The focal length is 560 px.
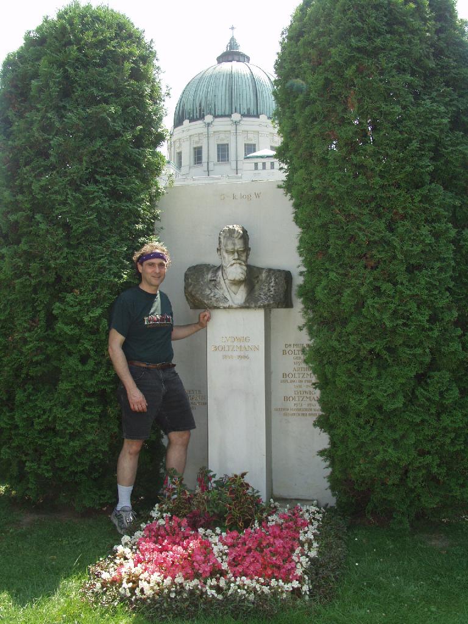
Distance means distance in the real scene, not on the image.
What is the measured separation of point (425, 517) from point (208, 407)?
82.9 inches

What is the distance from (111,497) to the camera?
5.06 m

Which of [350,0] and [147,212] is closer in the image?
[350,0]

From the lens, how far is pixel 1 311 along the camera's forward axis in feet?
15.8

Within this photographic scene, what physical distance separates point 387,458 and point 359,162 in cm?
228

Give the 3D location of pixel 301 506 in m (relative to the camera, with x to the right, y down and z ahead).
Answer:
(0.61, 1.74, 4.99)

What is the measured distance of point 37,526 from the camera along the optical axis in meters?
4.92

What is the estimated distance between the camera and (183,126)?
48125 millimetres

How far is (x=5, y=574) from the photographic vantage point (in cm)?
399

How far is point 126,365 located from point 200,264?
146cm

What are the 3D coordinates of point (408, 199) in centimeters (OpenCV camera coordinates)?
(131, -85, 420)

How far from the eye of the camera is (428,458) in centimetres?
427

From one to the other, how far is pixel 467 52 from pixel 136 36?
3.01 m

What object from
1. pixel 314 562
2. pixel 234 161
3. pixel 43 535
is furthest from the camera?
pixel 234 161

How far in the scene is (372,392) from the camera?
4.26 m

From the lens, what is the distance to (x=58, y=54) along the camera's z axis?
196 inches

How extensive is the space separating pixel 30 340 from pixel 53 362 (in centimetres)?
27

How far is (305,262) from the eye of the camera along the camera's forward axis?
462 centimetres

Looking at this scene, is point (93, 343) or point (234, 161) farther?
point (234, 161)

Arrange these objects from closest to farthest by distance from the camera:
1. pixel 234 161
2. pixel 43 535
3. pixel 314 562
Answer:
pixel 314 562
pixel 43 535
pixel 234 161

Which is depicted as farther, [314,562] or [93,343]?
[93,343]

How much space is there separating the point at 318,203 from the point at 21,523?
3811 mm

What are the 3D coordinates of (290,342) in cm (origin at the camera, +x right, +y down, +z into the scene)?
(57, 30, 556)
